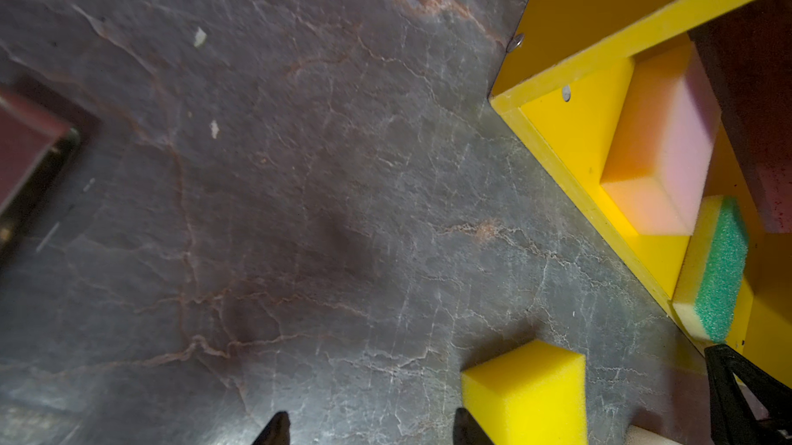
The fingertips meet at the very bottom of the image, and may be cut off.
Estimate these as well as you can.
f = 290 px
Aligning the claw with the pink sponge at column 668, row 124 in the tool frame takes 19.1 cm right and 7.6 cm up.
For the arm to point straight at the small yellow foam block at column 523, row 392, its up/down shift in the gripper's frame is 3.4 cm down.
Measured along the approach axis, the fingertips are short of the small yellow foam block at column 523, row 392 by 4.1 cm.
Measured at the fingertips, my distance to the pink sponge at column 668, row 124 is 24.7 cm.
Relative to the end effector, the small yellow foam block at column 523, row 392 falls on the right.
